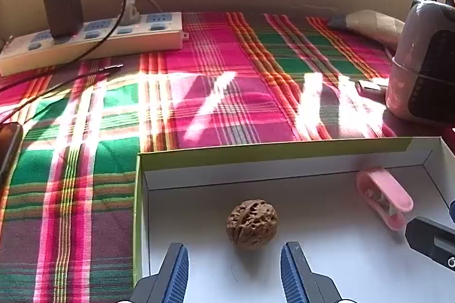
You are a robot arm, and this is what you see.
Q1. The white power strip is where the pink clip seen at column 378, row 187 has to end up. Which way does it move, left or right?
A1. left

Q2. Which way, closer to the camera or farther from it, must the pink clip be carried to arrive at the white power strip?
A2. farther

Q3. In image coordinates, is the pink clip located right or left of the walnut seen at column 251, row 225?
A3. right

